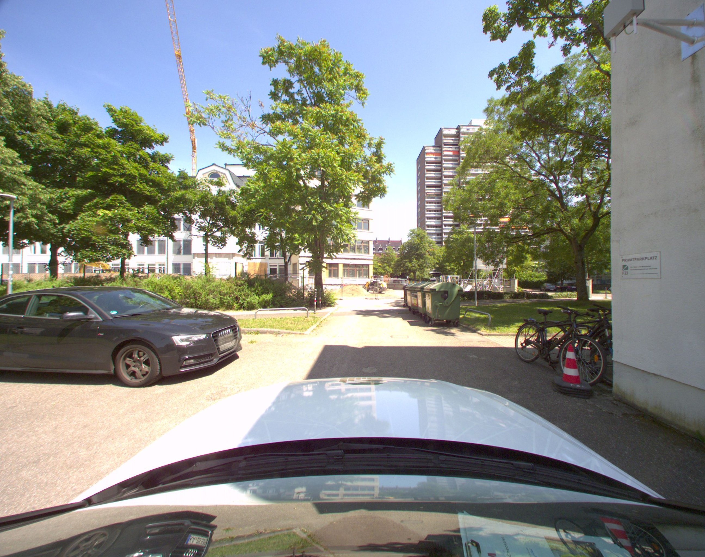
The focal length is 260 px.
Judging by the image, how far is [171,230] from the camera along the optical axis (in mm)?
13098

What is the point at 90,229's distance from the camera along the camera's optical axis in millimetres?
11432

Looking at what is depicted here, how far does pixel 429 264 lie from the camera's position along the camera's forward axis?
173ft

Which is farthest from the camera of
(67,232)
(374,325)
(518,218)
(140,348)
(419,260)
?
(419,260)

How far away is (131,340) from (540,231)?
59.4 ft

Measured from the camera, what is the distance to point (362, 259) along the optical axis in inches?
1823

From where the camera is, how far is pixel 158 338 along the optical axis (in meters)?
3.72

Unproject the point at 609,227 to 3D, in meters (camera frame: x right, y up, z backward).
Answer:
(3.13, 0.61, -3.28)

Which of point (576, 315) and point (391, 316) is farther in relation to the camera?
point (391, 316)

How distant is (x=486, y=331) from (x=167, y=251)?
180ft

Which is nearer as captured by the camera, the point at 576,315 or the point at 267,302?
the point at 576,315

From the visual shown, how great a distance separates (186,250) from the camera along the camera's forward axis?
4713cm

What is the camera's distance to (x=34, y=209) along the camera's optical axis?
11.3 m

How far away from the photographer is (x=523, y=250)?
65.3 feet

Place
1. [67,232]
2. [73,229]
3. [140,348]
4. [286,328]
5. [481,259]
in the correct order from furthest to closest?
[481,259], [67,232], [73,229], [286,328], [140,348]

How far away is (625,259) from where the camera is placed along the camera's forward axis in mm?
3143

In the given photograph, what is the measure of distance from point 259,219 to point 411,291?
9.33m

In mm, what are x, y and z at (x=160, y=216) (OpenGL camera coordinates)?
(-9616, 2896, -12911)

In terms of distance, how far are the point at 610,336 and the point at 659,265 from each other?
3.37 feet

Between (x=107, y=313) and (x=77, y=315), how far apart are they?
1.11ft

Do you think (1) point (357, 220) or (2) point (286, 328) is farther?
(1) point (357, 220)

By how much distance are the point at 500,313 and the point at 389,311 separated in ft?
15.9

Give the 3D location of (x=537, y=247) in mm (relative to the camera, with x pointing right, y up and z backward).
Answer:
(13441, 2207, -19712)
